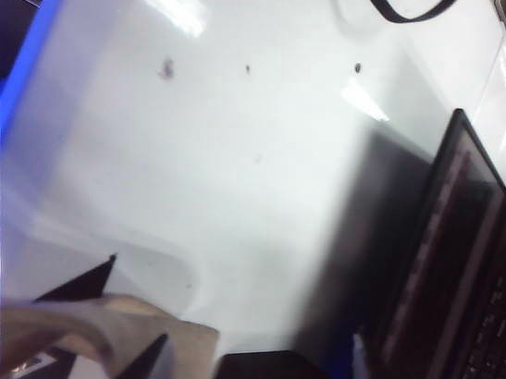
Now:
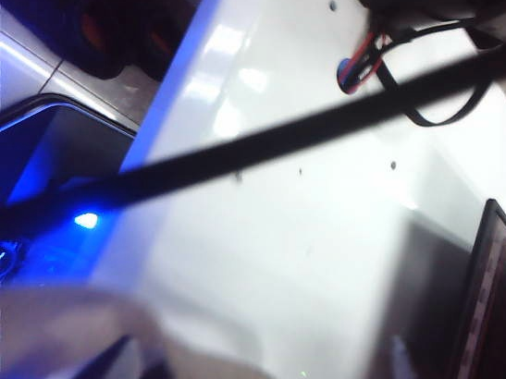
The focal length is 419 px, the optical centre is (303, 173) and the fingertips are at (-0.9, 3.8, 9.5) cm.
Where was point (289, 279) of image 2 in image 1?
[233, 190]
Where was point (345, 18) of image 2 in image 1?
out of view
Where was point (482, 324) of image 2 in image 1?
[435, 235]
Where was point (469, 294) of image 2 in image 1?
[425, 206]
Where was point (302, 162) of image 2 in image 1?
[250, 57]
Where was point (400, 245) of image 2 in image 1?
[359, 154]
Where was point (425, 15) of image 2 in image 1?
out of view
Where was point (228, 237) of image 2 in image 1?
[158, 141]
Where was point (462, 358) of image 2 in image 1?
[412, 266]
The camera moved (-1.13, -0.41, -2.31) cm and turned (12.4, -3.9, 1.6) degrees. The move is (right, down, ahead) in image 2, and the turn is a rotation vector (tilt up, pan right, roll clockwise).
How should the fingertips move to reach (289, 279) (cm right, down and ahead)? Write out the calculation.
Match in image 1: (233, 190)
Lens distortion: small
Without the rotation = (233, 190) rotated by (-12.4, 3.9, -1.6) degrees = (262, 284)
Disparity in x = 262 − 289 = -27 px
Pixels from centre = 262 − 303 = -41 px
Depth = (focal length × move right − pixels from centre × move ahead) / disparity = (419 × (-1.13) − (-41) × (-2.31)) / (-27) = (-473.47 − 94.71) / (-27) = -568.18 / (-27) = 21.0 cm
Right of the camera = (x − centre x) × depth / focal length = (289 − 303) × 21.0 / 419 = -0.7 cm
Down from the camera = (y − centre y) × depth / focal length = (279 − 173) × 21.0 / 419 = 5.3 cm
Offset = (right, down, depth) − fingertips = (-0.7, 5.3, 21.0) − (-0.9, 3.8, 9.5) = (0.2, 1.5, 11.5) cm
Is that point where the fingertips would close? no
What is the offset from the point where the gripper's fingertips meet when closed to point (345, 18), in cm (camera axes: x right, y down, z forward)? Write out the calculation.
Match in image 1: out of view, so can't triangulate
Estimated depth ≈ 23.0 cm
Right of the camera = (x − centre x) × depth / focal length = (345 − 303) × 23.0 / 419 = 2.3 cm
Down from the camera = (y − centre y) × depth / focal length = (18 − 173) × 23.0 / 419 = -8.5 cm
Offset = (right, down, depth) − fingertips = (2.3, -8.5, 23.0) − (-0.9, 3.8, 9.5) = (3.2, -12.3, 13.5) cm
Is that point where the fingertips would close? no
